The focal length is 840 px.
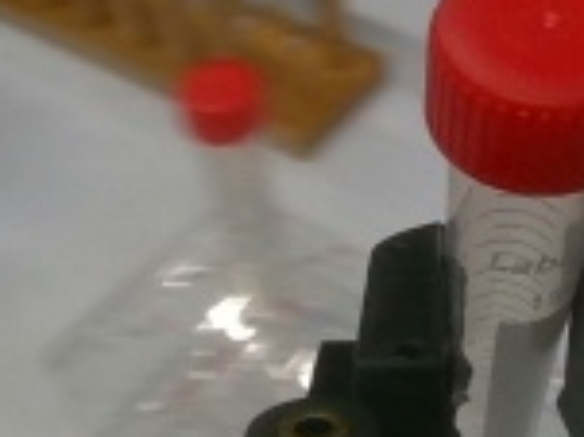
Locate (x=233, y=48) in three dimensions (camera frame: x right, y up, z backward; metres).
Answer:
(-0.023, 0.072, -0.368)

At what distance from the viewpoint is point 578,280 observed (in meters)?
0.089

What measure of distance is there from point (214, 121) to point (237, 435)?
0.252 ft

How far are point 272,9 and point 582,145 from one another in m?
0.375

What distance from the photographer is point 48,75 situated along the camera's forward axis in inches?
17.09

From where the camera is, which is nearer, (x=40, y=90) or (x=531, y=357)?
(x=531, y=357)

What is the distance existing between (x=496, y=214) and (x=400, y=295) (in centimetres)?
1.5

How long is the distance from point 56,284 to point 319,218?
0.105m

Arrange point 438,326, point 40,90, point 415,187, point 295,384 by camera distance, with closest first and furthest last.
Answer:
point 438,326
point 295,384
point 415,187
point 40,90

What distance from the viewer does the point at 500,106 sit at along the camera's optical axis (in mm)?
62

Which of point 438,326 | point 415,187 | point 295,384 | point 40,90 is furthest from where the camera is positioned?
point 40,90

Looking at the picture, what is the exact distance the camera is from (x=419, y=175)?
14.16 inches

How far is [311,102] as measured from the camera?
376mm

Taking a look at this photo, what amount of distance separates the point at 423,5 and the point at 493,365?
37.5 cm

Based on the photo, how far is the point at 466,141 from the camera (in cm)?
6.8

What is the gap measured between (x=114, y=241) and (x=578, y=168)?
30.4 centimetres

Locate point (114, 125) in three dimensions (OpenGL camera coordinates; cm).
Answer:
(-7.9, 4.2, -40.4)

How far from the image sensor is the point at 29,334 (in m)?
0.327

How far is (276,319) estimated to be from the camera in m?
0.232

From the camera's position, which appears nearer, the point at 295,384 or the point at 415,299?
the point at 415,299

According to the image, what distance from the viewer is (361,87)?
1.259ft

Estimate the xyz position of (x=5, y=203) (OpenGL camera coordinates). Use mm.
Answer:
(-117, 6, -377)
